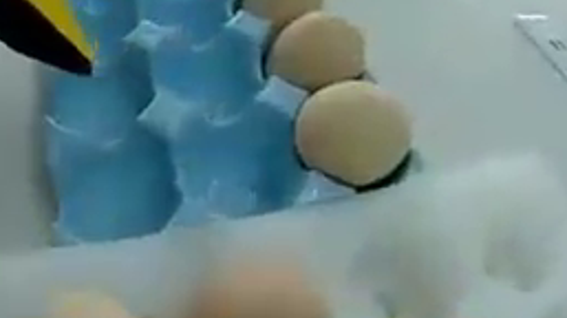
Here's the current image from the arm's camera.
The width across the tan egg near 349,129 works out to 0.04 m.
